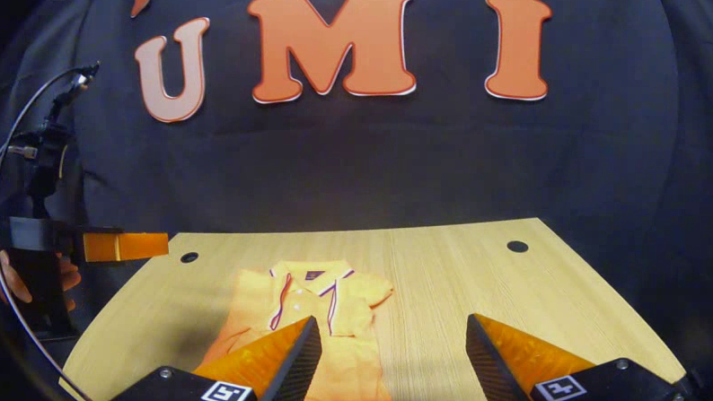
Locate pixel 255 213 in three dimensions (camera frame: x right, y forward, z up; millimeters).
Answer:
(-267, 726, -37)

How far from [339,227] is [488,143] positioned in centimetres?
43.4

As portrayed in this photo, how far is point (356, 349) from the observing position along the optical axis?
1.175 feet

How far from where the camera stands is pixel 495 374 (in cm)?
8.4

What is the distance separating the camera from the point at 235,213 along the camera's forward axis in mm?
732

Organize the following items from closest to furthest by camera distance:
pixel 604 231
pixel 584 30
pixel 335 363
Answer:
pixel 335 363 < pixel 584 30 < pixel 604 231

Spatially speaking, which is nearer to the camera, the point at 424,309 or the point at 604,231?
the point at 424,309

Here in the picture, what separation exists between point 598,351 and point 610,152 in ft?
2.034

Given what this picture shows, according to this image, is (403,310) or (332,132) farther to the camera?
(332,132)

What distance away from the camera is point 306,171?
2.155 ft

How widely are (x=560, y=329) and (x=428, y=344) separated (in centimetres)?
21.3

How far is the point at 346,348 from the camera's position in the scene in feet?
1.185

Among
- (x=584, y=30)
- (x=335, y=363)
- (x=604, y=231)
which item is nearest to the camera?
(x=335, y=363)

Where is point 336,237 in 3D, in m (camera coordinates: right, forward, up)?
(-0.051, 0.712, -0.104)

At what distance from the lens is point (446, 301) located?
0.443 meters

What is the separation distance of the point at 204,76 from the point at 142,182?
1.356 feet

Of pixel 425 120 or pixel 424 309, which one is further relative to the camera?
pixel 425 120

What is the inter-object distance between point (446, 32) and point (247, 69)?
42.3 centimetres

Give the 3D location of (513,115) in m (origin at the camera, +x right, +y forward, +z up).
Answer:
(0.344, 0.546, 0.218)

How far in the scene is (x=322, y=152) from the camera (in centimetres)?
63.0

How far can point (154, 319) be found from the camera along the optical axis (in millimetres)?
406

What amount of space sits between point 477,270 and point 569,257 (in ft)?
0.742

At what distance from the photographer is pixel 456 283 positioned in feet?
1.597
